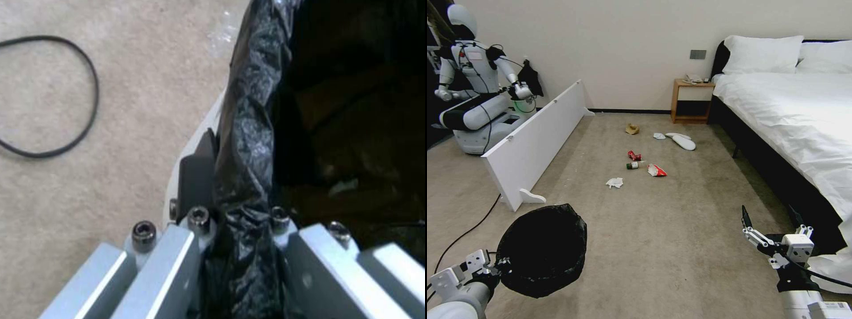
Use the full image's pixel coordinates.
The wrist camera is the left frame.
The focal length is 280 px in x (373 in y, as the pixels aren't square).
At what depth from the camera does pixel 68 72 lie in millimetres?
483

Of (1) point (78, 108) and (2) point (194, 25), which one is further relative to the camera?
(2) point (194, 25)

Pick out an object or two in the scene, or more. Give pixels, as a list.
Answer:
- crinkled bag (251, 117)

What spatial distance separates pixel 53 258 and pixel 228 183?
37.7 cm

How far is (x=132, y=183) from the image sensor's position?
450 millimetres

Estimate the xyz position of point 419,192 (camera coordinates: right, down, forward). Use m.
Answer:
(0.156, 0.018, 0.216)

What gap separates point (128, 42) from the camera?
0.557 metres

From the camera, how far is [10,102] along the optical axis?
42.7 cm

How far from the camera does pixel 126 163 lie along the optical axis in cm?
46.0

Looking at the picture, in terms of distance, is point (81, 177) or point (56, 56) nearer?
point (81, 177)

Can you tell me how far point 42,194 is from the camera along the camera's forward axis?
15.58 inches

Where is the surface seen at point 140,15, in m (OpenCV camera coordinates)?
(-0.161, -0.241, 0.596)

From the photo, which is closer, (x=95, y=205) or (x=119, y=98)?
(x=95, y=205)

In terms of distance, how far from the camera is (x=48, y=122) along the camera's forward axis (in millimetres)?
437

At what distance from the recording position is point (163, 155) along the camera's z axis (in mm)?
488

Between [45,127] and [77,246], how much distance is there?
0.163 meters

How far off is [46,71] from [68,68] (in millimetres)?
36

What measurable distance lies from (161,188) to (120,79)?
18.4 cm
